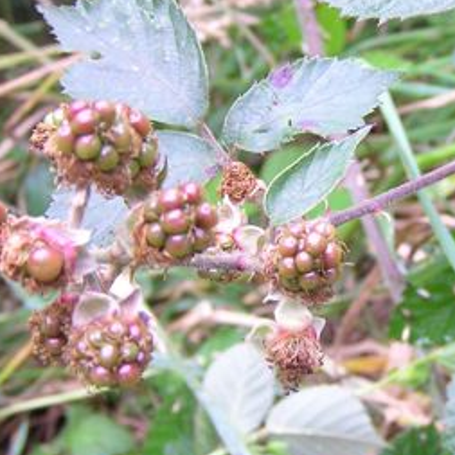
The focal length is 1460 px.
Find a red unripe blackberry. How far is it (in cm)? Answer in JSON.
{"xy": [99, 146], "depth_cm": 17.8}
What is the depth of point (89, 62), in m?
0.222
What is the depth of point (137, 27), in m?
0.224
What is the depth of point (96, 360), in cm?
18.1
